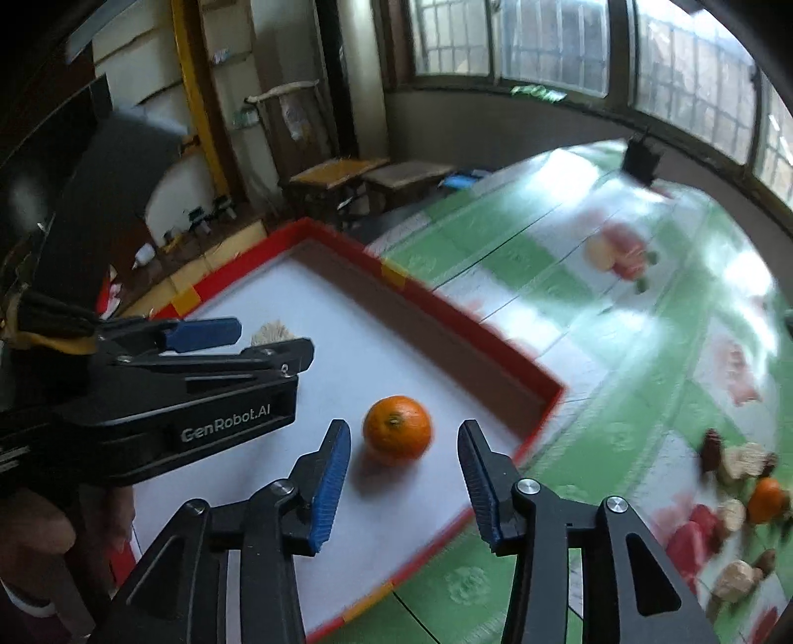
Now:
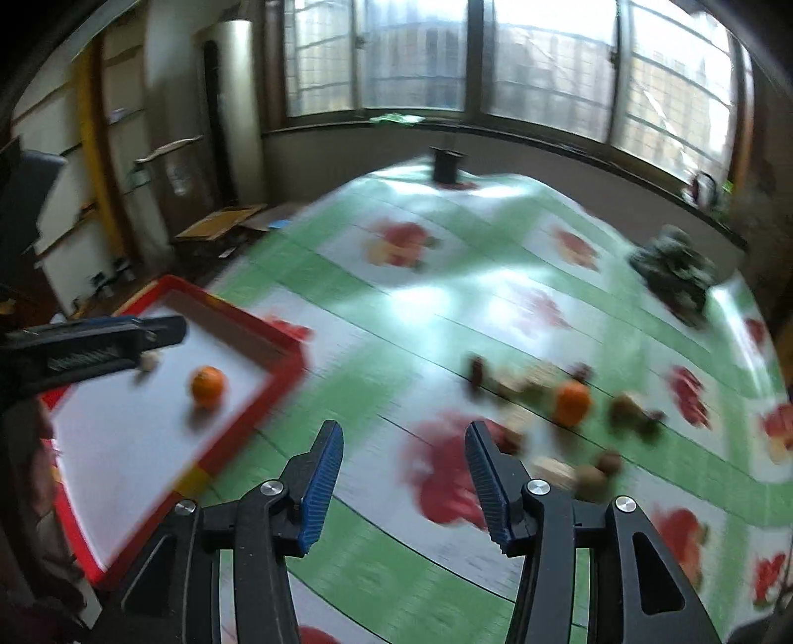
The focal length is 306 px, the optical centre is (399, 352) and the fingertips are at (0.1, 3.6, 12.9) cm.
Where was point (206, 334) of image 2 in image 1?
[366, 316]
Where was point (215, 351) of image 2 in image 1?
[390, 352]
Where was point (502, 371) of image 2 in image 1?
[730, 455]
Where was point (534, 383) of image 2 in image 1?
[745, 471]
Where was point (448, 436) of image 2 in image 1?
[680, 528]
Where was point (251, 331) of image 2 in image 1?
[448, 330]
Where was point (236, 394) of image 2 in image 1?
[441, 440]
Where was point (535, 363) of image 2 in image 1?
[745, 446]
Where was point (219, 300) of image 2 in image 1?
[401, 275]
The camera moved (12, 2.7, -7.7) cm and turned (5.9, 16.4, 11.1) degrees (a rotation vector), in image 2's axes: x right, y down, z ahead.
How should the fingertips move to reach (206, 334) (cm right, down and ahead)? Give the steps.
Same point in image 1: (366, 316)
Lens distortion: too large to triangulate
Depth by eye ≈ 27.2 cm
Right of the camera ≈ -20.0 cm
Down from the camera ≈ -1.9 cm
Offset = (right, down, depth) - fingertips = (-20.0, -1.9, 27.2) - (0.1, 3.6, 12.9) = (-20.1, -5.5, 14.3) cm
Between the fingers? no
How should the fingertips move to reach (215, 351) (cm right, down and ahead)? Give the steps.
Same point in image 1: (390, 352)
Lens distortion: too large to triangulate
Depth by eye ≈ 25.6 cm
Right of the camera ≈ -17.6 cm
Down from the camera ≈ -0.1 cm
Offset = (right, down, depth) - fingertips = (-17.6, -0.1, 25.6) - (0.1, 3.6, 12.9) = (-17.7, -3.7, 12.7) cm
Between the fingers? no
